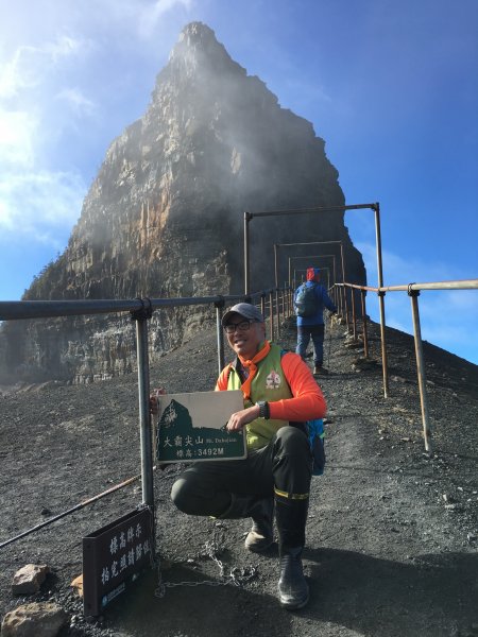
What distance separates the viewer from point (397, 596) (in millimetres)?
2127

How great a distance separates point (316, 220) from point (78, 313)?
5242cm

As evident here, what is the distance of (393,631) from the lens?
1.93 metres

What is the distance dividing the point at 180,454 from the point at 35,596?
35.9 inches

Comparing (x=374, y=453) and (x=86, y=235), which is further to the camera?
(x=86, y=235)

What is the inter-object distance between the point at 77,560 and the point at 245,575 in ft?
3.12

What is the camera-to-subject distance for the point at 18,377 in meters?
61.6

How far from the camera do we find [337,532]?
273 cm

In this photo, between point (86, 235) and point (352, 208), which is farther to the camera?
point (86, 235)

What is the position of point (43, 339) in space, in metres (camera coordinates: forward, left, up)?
(59.69, 23.26, -2.46)

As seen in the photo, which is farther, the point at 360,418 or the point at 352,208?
the point at 352,208

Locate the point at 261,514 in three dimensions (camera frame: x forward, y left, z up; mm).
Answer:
(2572, -117, -1002)

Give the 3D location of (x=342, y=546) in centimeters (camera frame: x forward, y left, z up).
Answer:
(258, -53, -117)

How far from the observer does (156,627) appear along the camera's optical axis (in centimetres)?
203

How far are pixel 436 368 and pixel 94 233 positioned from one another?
179 ft

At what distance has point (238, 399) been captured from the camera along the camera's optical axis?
96.0 inches

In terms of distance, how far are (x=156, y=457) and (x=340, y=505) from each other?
1274mm

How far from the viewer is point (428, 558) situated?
94.2 inches

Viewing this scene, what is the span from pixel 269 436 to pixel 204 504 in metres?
0.46

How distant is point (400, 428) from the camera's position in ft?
15.5

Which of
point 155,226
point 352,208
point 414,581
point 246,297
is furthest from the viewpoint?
point 155,226

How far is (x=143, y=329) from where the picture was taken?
253 centimetres

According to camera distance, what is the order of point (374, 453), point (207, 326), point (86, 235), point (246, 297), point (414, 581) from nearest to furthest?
point (414, 581) → point (374, 453) → point (246, 297) → point (207, 326) → point (86, 235)
